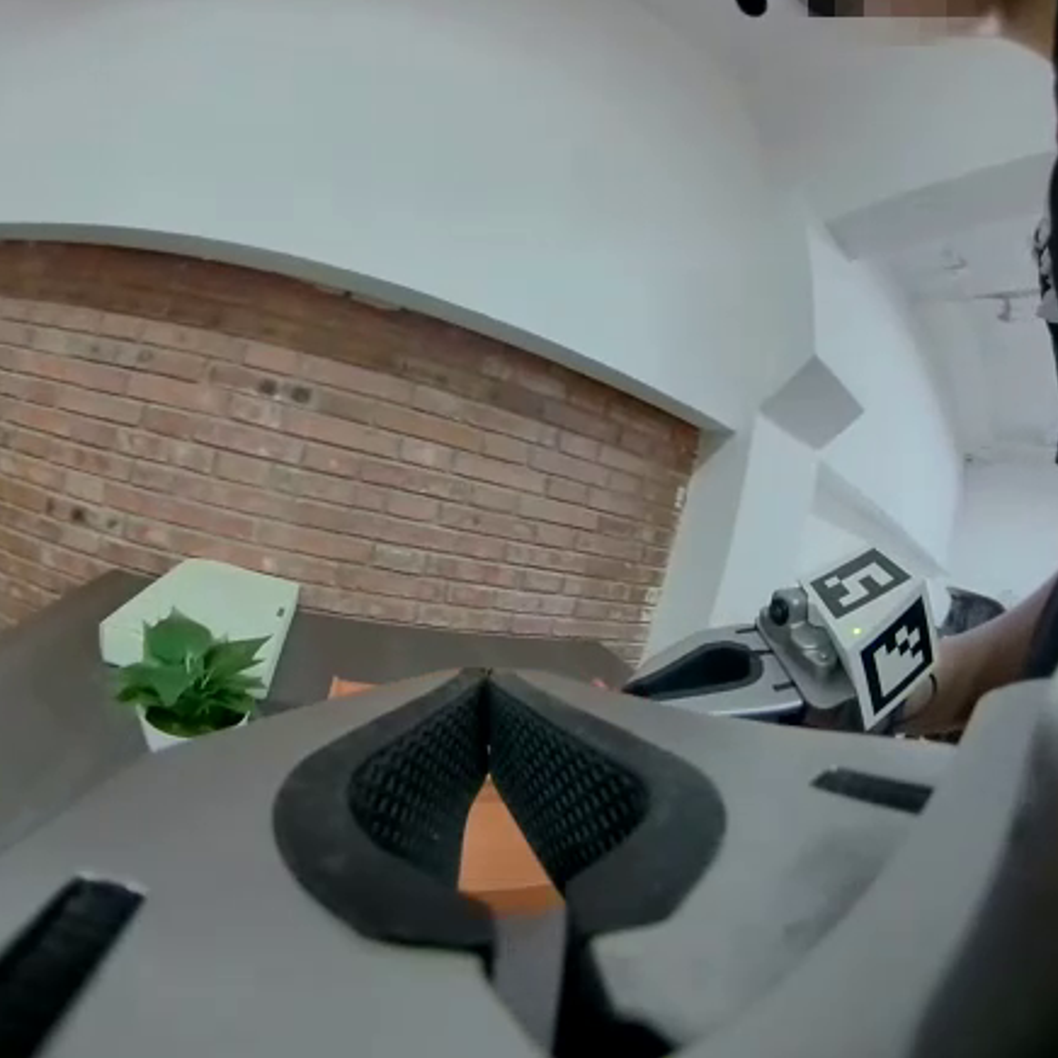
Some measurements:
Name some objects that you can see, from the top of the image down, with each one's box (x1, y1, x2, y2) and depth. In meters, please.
1. white plastic box: [99, 561, 298, 684]; 0.547 m
2. green potted plant: [116, 609, 267, 750]; 0.224 m

